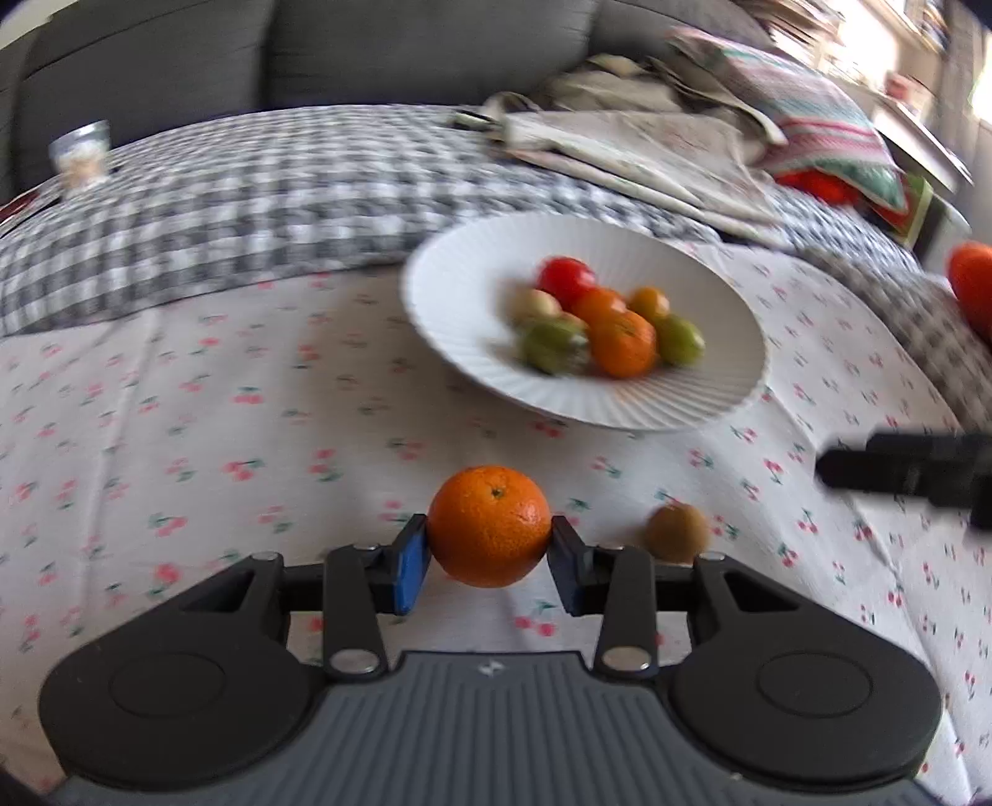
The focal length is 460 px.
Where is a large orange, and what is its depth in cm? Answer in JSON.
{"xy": [487, 516], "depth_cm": 13.0}
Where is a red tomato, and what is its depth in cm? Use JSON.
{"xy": [566, 278], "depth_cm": 27.8}
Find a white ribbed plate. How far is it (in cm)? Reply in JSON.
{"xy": [459, 278], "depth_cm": 27.8}
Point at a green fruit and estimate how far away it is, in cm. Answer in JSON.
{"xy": [680, 340], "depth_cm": 23.8}
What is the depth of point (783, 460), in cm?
23.3
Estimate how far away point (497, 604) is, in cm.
16.9
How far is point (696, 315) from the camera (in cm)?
28.3
